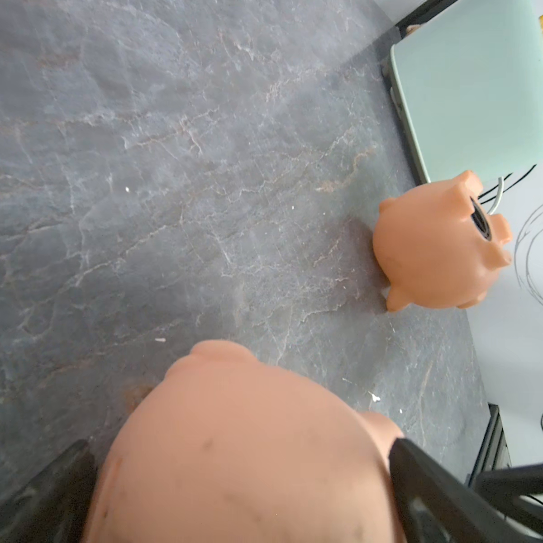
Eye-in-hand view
Should the TCP slide left or right to align with the peach-tan piggy bank at (437, 238)? It's right for the peach-tan piggy bank at (437, 238).
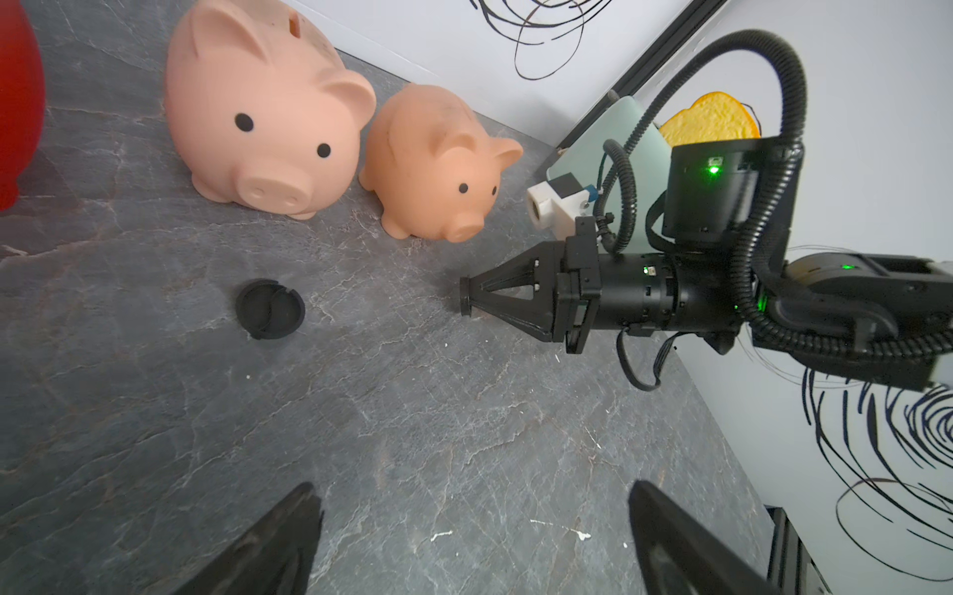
Should the TCP slide left or right to align with the pink pig at (269, 110)? It's left for the pink pig at (269, 110).
